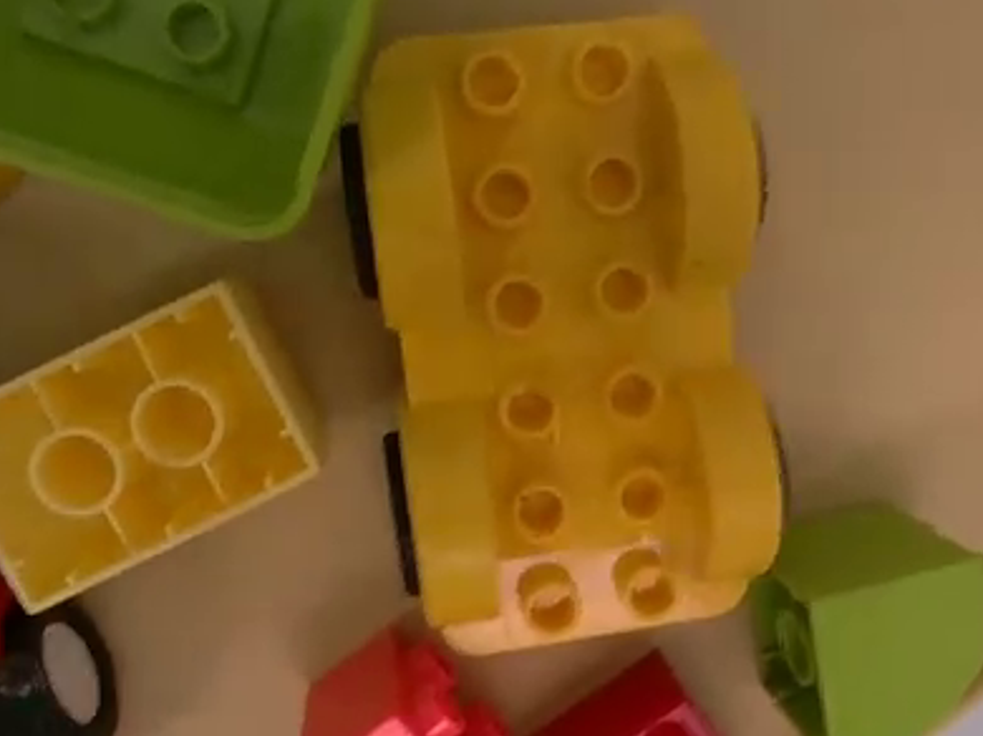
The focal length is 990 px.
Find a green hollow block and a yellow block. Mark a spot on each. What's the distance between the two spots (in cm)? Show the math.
Green hollow block: at (870, 611), depth ≈ 15.6 cm
Yellow block: at (172, 427), depth ≈ 14.7 cm
Difference across the image ≈ 11.2 cm
Depth difference = 15.6 - 14.7 = 0.9 cm
Distance = √(difference across the image² + depth difference²) = √(11.2² + 0.9²) = 11.2 cm
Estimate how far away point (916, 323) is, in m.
0.181
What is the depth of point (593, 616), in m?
0.158
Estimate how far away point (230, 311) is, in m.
0.143
